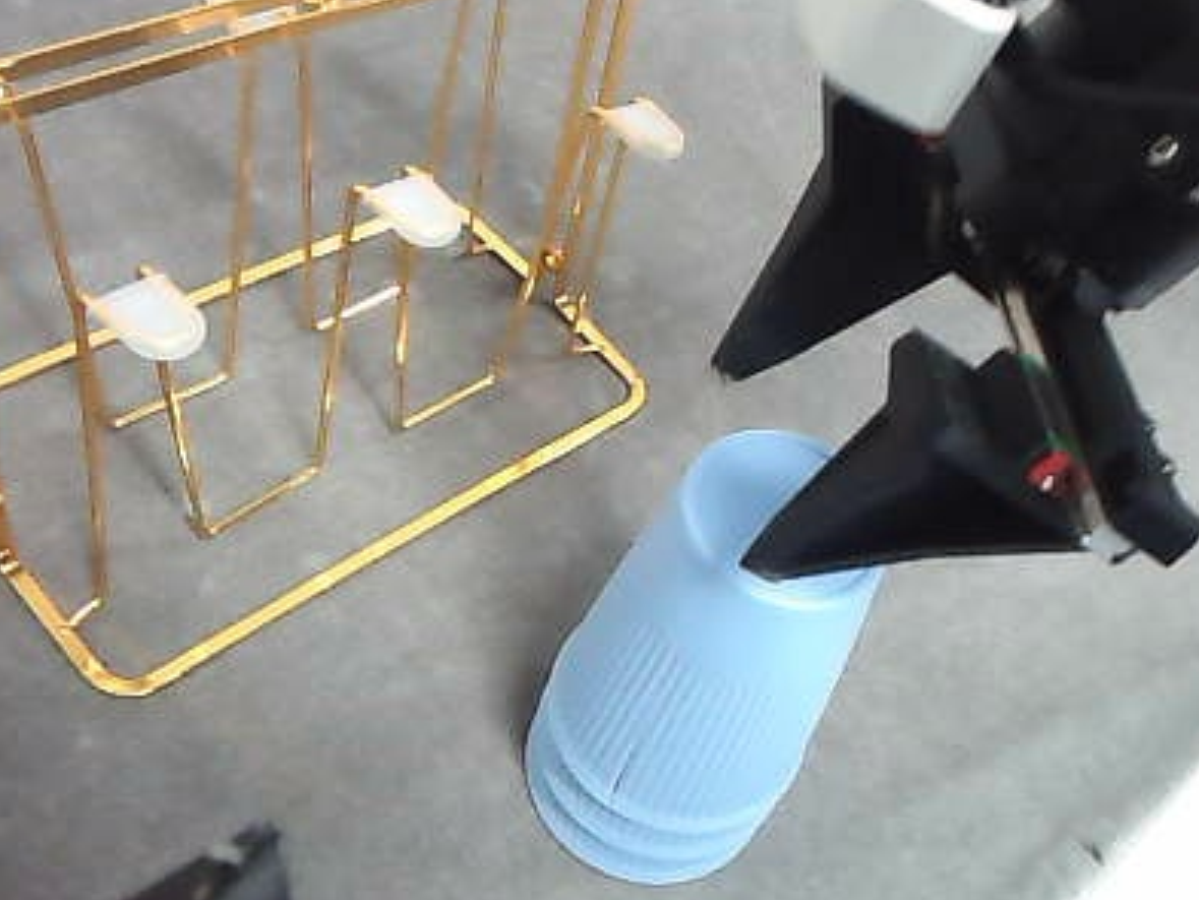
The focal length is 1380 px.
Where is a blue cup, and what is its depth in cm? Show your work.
Position in the image: (694, 678)
Opposite edges: (605, 588), (813, 727)
Size in pixels = √((813 − 605)² + (727 − 588)²) = 250 px
True size ≈ 7.0 cm
Depth = focal length × true size / size in pixels = 1380 × 7.0 / 250 = 38.6 cm
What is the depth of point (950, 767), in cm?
50.7
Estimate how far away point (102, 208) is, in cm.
53.6
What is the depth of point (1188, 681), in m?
0.565
